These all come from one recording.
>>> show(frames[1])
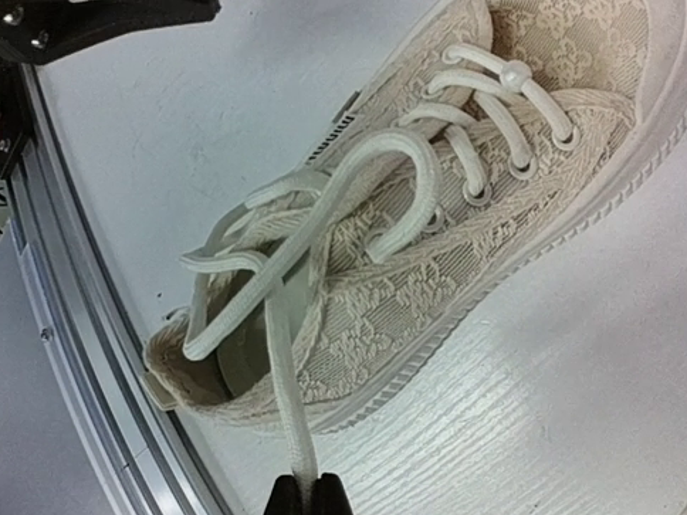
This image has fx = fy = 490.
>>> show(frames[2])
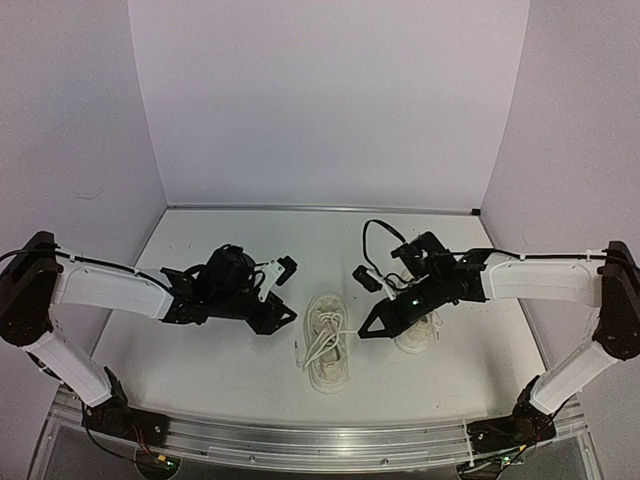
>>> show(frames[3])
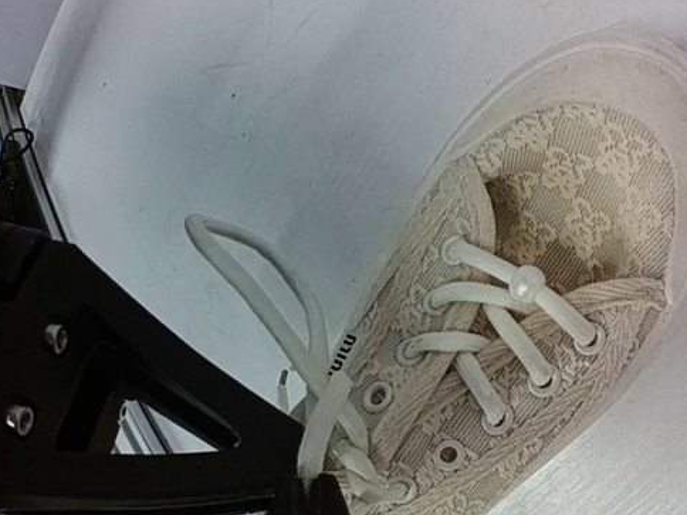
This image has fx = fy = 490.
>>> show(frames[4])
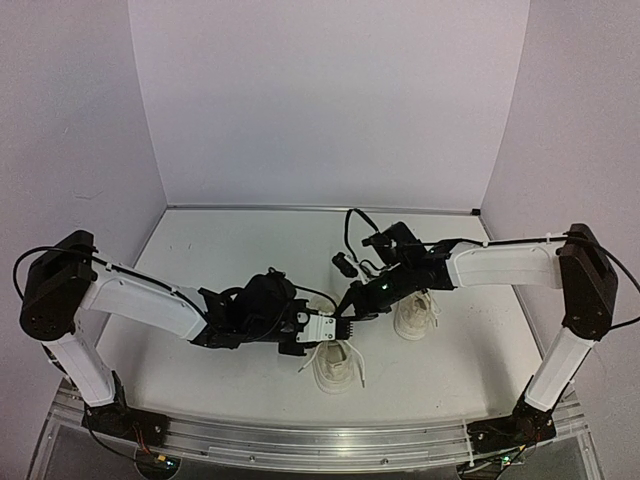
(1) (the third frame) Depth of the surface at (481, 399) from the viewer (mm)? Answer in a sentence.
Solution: Relative to the camera, the surface at (481, 399) sits at a depth of 120 mm.
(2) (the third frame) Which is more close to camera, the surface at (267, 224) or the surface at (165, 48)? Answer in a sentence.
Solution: Between the surface at (267, 224) and the surface at (165, 48), the one that comes first in depth is the surface at (267, 224).
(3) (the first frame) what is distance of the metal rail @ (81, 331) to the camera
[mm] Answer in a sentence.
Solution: The metal rail @ (81, 331) appears at a camera distance of 304 mm.
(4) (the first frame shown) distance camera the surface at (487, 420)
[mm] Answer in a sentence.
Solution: Seen from the camera, the surface at (487, 420) lies at a depth of 183 mm.
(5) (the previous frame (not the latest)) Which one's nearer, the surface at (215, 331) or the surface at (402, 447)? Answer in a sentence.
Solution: Looking at the surface at (215, 331) and the surface at (402, 447), the camera sits closer to the surface at (402, 447).
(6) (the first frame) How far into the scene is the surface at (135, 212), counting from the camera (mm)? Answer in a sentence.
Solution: The camera is separated from the surface at (135, 212) by 298 mm.
